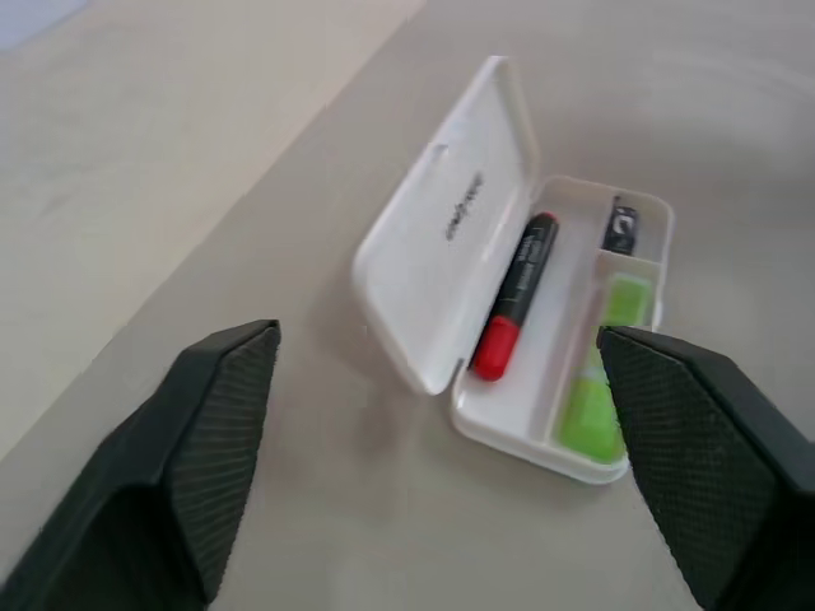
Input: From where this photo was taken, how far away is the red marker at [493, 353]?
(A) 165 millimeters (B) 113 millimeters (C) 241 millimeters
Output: (C)
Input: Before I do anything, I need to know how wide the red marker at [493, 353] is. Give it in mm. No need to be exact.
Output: 17 millimeters
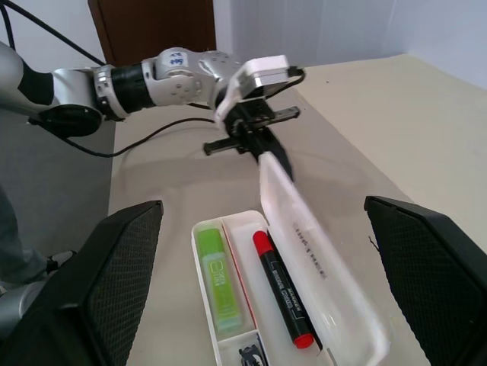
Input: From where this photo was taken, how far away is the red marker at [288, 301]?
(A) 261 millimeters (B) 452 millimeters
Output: (A)
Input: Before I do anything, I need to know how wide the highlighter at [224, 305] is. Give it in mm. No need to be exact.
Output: 24 millimeters
